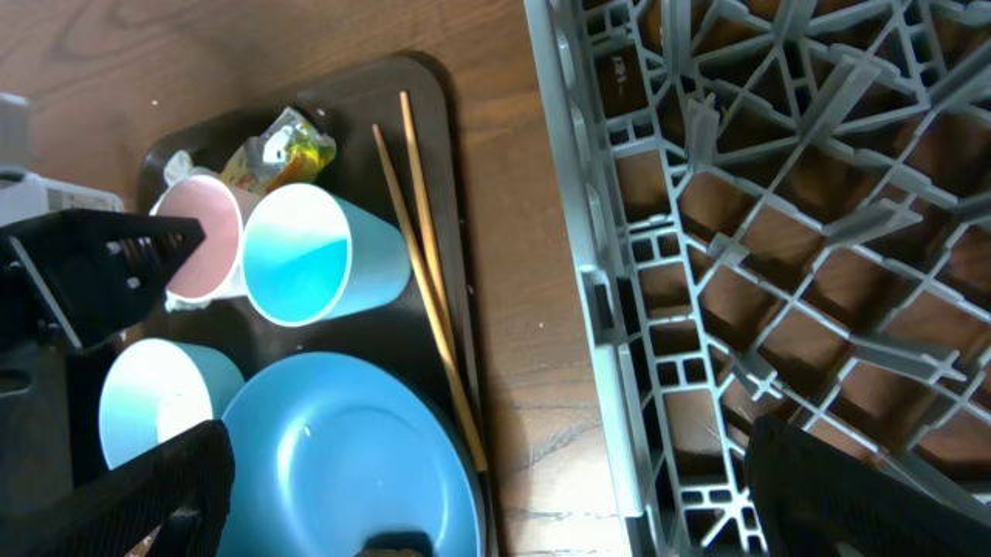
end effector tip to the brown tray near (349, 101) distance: 0.330 metres
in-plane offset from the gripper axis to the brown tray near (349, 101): left: 0.105 metres, up: 0.036 metres
